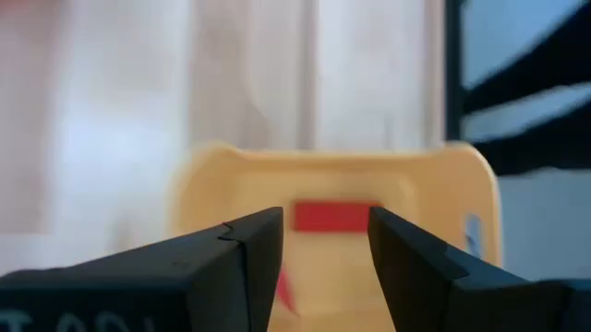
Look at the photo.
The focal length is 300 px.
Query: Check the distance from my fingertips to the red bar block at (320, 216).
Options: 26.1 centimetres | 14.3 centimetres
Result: 14.3 centimetres
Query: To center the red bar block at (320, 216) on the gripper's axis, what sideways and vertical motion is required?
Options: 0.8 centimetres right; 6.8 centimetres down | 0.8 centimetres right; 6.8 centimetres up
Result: 0.8 centimetres right; 6.8 centimetres down
